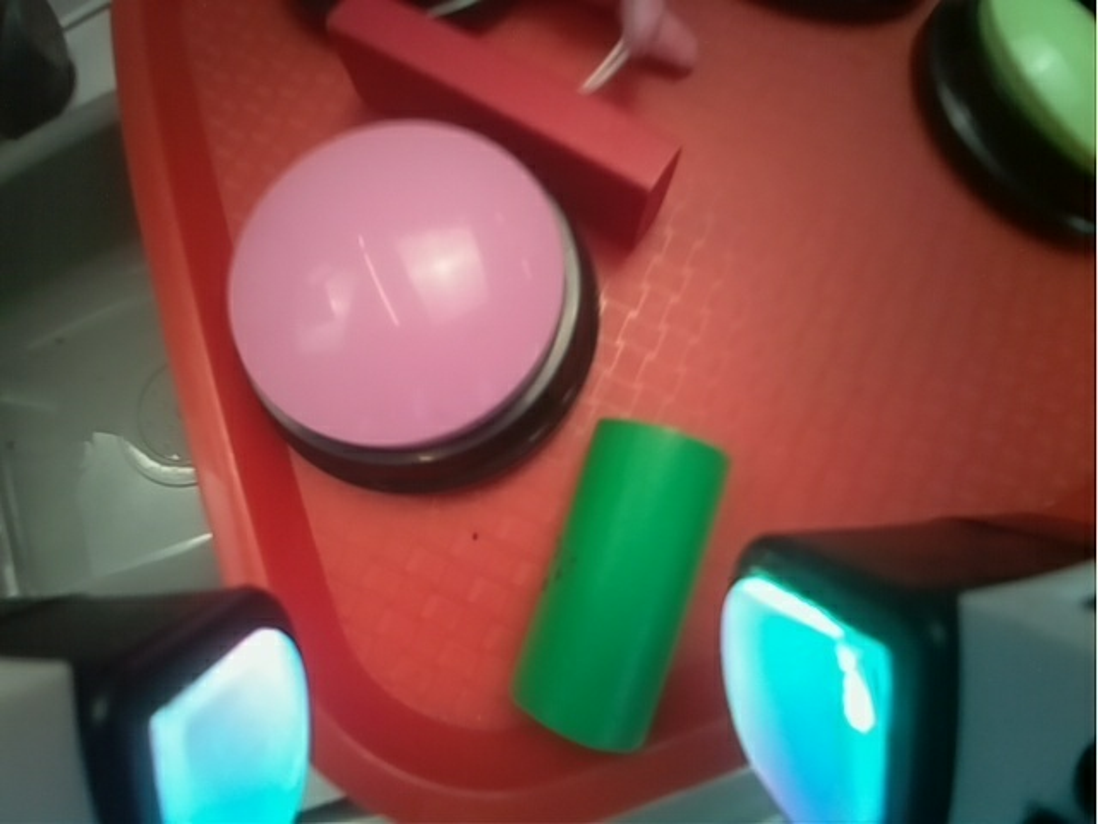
How much length does the small green cylinder have? Tell me briefly.
=> 2.5 inches or so.
How wide do my fingers need to spread to hold the pink button located at x=398, y=280? Tell me briefly.
=> About 2.7 inches across.
Ignore everything else; how wide is the small green cylinder? Tell me briefly.
=> That'd be about 1.1 inches.
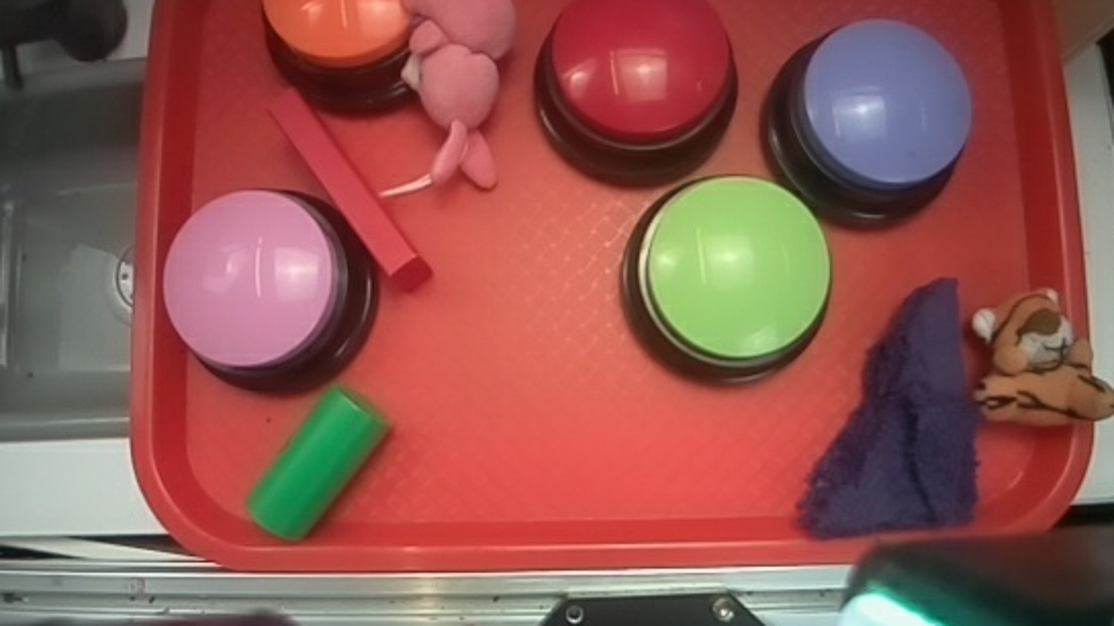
How wide do my fingers need to spread to hold the small dark green cylinder? Tell me briefly.
=> About 1.1 inches across.
